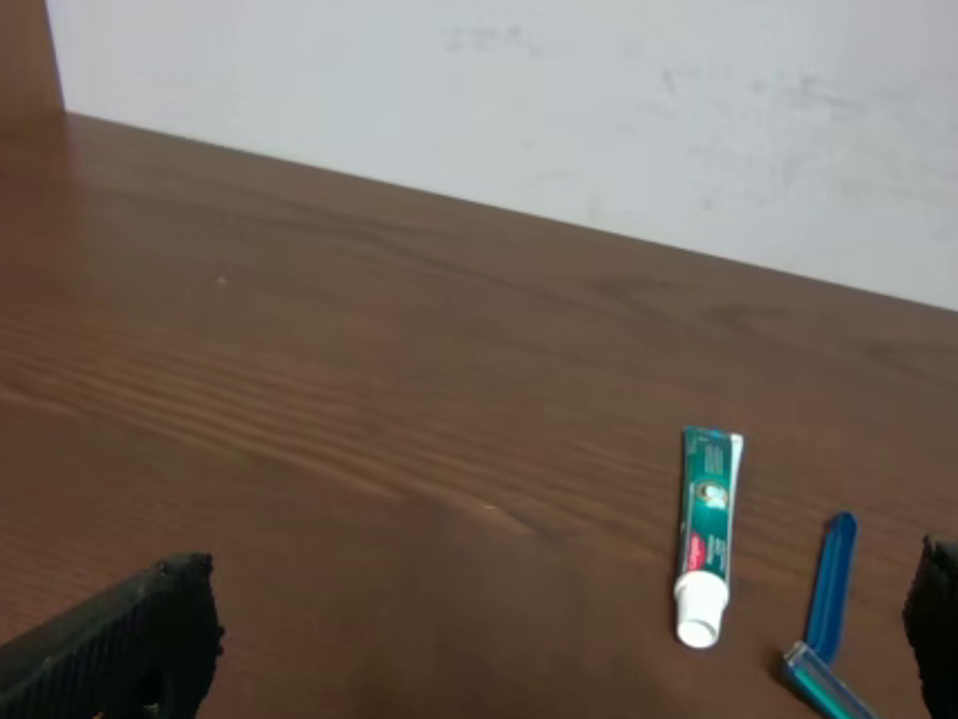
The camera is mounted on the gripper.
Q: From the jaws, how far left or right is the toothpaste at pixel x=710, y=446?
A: My estimate is 3.2 in to the right.
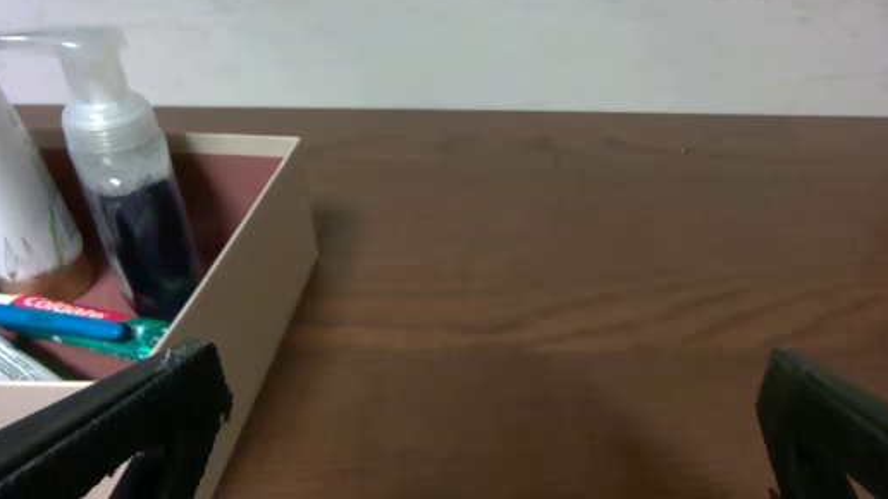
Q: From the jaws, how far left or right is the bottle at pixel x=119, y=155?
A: My estimate is 7.3 in to the left.
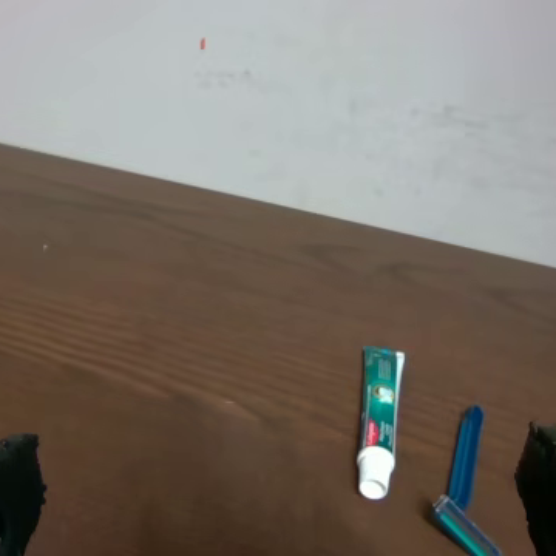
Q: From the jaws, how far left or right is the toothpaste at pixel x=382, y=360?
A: My estimate is 3.2 in to the right.
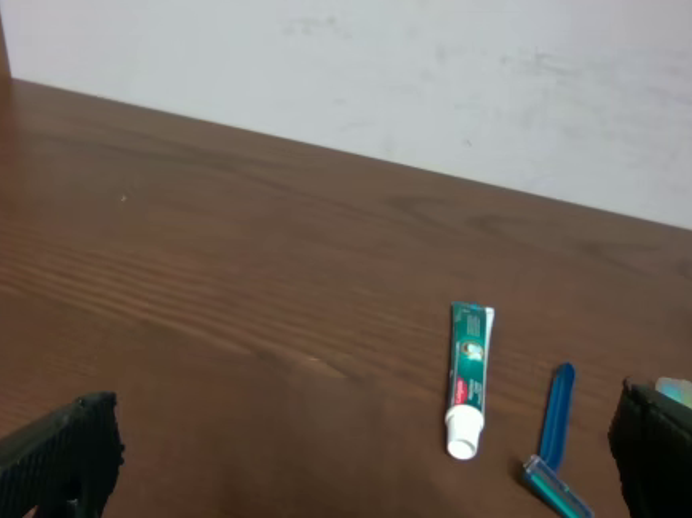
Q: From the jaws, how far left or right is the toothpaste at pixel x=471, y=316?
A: My estimate is 3.2 in to the right.
